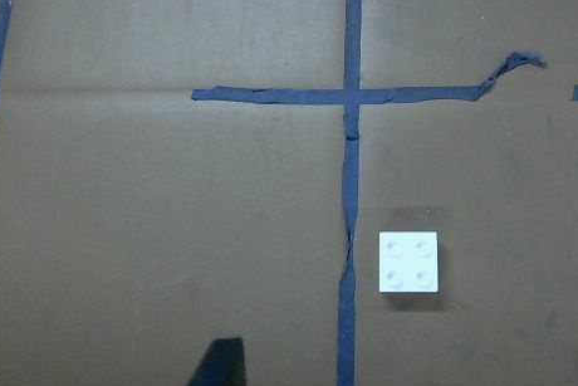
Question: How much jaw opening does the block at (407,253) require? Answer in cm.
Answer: Just about 3.1 cm.

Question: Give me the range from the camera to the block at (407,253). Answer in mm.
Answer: Close to 317 mm.

